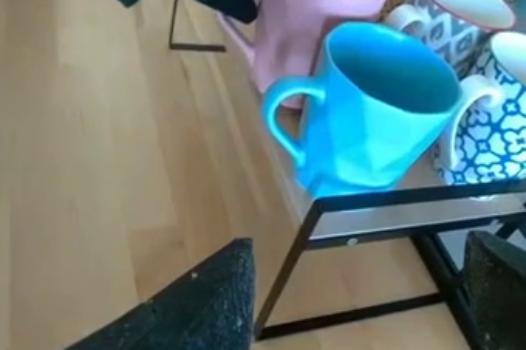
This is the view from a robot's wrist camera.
**Question:** If this photo were rotated 180 degrees, which side of the handle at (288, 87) would the cup be on: right or left? Format: JSON
**Answer:** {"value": "left"}

**Question:** If the mug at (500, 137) rolls and bumps the handle, does the handle get pushed right or left as the camera sees it? Format: JSON
**Answer:** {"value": "left"}

